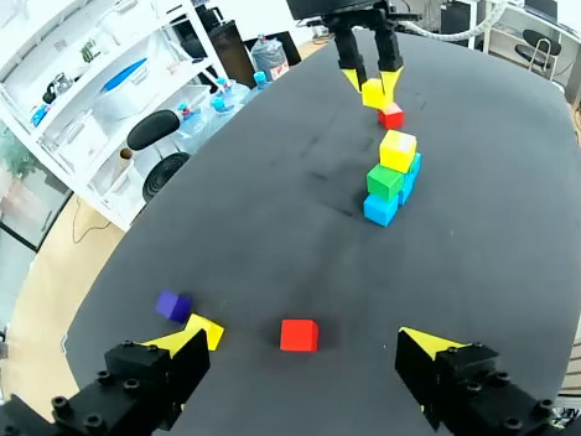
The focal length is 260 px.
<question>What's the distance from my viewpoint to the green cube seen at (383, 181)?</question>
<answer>Depth: 10.2 inches.</answer>
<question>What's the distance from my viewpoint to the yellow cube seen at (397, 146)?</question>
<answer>Depth: 9.4 inches.</answer>
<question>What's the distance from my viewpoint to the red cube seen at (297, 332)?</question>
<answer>Depth: 9.2 inches.</answer>
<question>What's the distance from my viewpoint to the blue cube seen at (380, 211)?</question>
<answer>Depth: 11.0 inches.</answer>
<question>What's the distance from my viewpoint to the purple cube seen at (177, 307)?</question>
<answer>Depth: 11.2 inches.</answer>
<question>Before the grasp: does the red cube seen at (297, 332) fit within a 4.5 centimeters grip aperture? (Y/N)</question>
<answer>Y</answer>
